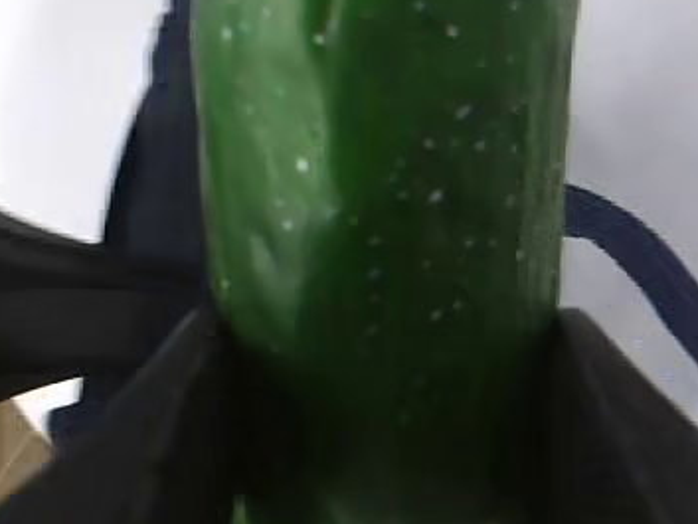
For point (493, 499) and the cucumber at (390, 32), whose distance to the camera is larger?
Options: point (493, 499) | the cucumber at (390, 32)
point (493, 499)
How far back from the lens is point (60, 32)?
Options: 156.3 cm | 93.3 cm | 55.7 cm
55.7 cm
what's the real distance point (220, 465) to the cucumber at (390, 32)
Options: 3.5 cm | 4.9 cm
4.9 cm
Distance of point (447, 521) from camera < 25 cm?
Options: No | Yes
Yes
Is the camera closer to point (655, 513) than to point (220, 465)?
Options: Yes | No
Yes
